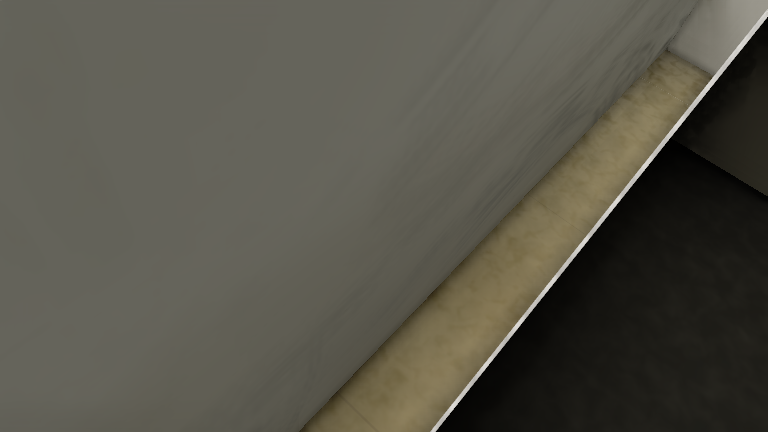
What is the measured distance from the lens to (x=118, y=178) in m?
0.212

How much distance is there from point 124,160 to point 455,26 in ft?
0.798

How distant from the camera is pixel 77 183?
0.198 metres

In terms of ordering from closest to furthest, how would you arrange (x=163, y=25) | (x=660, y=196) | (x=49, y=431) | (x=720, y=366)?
(x=163, y=25) → (x=49, y=431) → (x=720, y=366) → (x=660, y=196)

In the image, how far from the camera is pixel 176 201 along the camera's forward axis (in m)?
0.250

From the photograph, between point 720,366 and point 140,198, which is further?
point 720,366

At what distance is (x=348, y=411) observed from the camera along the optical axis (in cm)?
85.7

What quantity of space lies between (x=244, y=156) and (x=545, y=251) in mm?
920

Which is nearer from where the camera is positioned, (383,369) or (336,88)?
(336,88)

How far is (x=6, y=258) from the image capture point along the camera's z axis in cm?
19.4

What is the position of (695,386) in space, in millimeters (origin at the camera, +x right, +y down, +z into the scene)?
(569, 312, 974)

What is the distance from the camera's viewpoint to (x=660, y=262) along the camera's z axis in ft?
3.704

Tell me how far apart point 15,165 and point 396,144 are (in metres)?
0.277

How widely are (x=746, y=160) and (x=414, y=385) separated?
0.970 m

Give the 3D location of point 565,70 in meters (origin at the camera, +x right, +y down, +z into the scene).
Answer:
(0.243, -0.195, 0.714)

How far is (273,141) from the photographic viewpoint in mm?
281

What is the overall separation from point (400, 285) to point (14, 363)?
547 millimetres

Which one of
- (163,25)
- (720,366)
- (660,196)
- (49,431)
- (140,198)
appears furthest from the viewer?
(660,196)

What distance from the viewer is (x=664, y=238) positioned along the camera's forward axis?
1.169 metres

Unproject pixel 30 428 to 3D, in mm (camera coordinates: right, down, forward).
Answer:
(-180, 108, 271)

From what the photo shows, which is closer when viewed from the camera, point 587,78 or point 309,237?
point 309,237

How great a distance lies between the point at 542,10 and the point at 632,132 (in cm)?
97.6

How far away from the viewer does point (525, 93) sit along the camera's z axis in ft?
2.052
